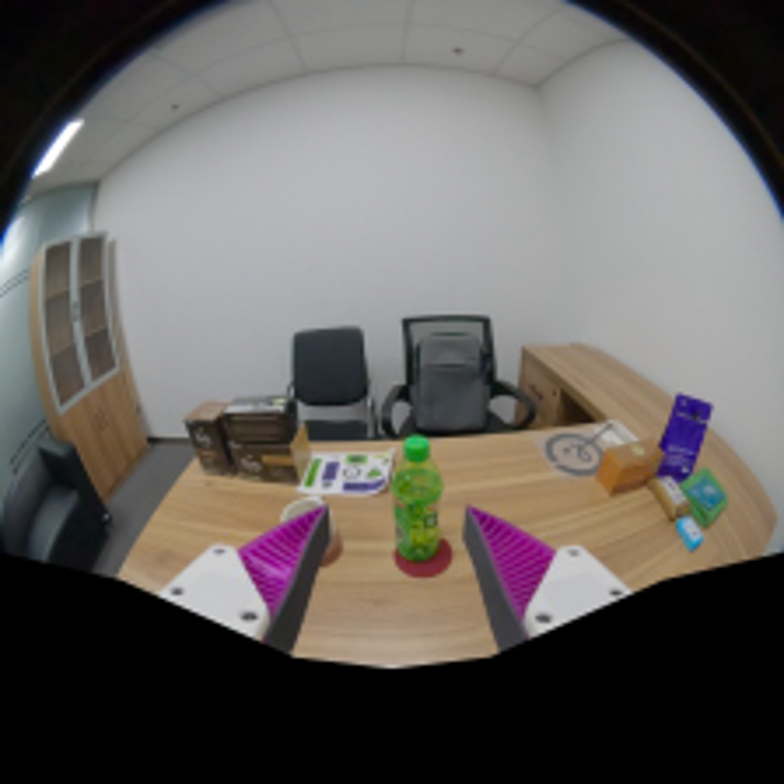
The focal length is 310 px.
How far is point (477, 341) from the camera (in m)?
1.292
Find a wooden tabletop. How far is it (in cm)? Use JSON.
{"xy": [211, 519], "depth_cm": 47.1}
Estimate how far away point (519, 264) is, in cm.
158.5
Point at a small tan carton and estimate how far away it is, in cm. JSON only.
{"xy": [624, 460], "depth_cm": 44.3}
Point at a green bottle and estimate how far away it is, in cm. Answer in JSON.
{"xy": [418, 512], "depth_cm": 36.0}
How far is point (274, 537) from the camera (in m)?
0.105
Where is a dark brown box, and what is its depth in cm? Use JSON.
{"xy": [246, 435], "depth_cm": 54.1}
